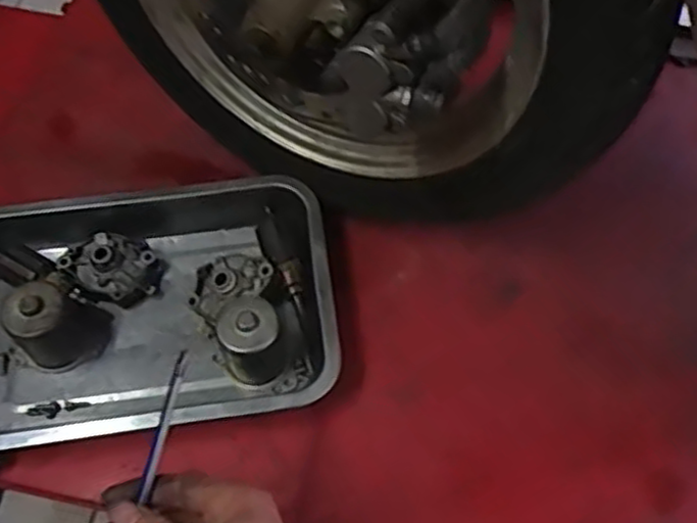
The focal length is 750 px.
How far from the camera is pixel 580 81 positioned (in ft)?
1.496

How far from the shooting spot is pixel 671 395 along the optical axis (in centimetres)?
62.1

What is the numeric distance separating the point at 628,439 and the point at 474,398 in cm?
12.6

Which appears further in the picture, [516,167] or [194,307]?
[194,307]

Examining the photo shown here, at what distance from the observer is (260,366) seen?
64.1 cm

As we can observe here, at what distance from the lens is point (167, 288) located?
66.6 cm

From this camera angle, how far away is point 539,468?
574mm

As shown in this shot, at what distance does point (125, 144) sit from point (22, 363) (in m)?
0.222

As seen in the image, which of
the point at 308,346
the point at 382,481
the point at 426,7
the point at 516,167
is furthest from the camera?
the point at 308,346

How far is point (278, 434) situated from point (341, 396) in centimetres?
5.9

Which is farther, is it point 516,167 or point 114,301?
point 114,301

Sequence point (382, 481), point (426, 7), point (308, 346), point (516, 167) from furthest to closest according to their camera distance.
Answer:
point (308, 346), point (382, 481), point (516, 167), point (426, 7)

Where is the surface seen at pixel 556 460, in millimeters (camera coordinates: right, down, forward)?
(162, 154, 580)

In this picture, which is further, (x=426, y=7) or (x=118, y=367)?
(x=118, y=367)

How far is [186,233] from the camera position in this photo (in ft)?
2.236

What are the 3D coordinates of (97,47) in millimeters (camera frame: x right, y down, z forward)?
(-266, -227, 800)

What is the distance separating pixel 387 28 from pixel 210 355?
0.335 m

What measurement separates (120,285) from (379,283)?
221 millimetres

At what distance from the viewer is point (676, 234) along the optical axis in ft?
2.275

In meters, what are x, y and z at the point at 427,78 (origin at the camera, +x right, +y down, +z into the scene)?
(0.045, -0.105, 0.429)

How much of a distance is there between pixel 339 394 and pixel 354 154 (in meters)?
0.199

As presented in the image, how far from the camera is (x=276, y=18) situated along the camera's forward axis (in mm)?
452

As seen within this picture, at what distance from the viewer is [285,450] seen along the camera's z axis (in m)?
0.599
